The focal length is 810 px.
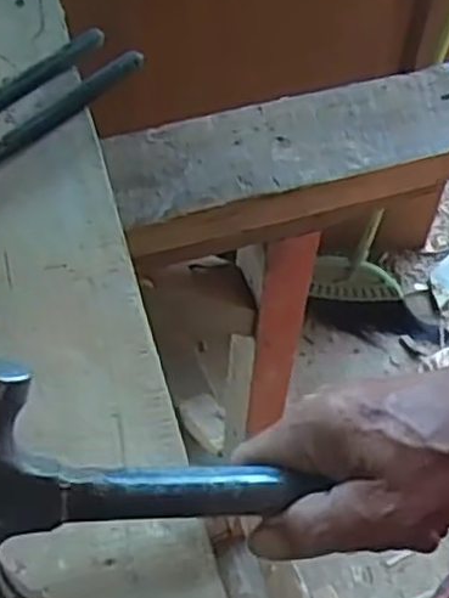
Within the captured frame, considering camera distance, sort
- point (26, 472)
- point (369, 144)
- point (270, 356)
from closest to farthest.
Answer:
point (26, 472)
point (369, 144)
point (270, 356)

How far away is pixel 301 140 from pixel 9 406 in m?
0.32

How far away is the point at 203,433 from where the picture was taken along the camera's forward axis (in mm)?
1162

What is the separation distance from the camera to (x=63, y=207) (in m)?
0.48

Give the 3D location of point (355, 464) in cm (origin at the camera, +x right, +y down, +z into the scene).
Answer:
(5.6, 7.1, 35.0)

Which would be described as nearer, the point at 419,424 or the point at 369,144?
the point at 419,424

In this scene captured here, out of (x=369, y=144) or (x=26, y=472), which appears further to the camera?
(x=369, y=144)

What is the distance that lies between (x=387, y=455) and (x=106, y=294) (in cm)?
18.2

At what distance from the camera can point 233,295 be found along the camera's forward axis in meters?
0.66

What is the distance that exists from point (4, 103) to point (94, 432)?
0.23m

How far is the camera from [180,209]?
20.50 inches

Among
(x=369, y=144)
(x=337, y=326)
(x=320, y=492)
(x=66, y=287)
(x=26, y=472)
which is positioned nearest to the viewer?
(x=26, y=472)

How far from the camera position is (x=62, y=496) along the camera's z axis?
1.089 ft

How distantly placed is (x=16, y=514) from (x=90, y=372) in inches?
4.24

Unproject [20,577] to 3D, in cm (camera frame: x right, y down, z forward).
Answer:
(-9.1, 12.5, 36.7)

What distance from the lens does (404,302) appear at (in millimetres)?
1494

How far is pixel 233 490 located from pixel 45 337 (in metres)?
0.14

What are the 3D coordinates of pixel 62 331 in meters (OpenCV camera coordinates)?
(-0.086, 0.017, 0.434)

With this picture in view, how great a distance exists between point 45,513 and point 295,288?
367mm

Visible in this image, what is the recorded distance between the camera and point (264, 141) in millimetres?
560

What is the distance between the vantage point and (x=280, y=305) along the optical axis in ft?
2.22

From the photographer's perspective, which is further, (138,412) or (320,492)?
(138,412)

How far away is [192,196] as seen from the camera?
1.728ft
